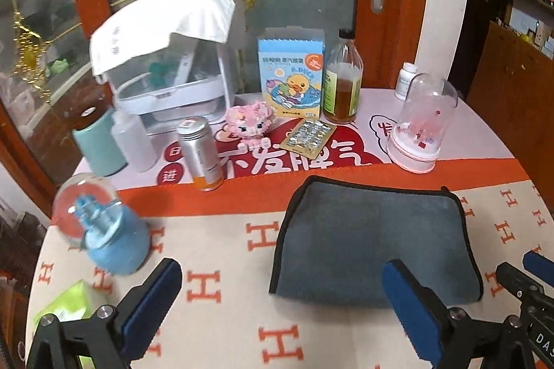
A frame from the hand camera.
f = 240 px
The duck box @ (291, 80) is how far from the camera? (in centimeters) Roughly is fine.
43

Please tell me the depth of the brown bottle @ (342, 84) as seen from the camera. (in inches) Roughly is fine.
16

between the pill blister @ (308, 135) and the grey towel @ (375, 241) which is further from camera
pill blister

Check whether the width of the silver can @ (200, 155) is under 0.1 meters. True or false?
true

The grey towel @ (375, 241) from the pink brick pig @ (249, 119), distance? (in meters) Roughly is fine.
0.28

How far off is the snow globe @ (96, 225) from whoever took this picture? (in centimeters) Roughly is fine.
24

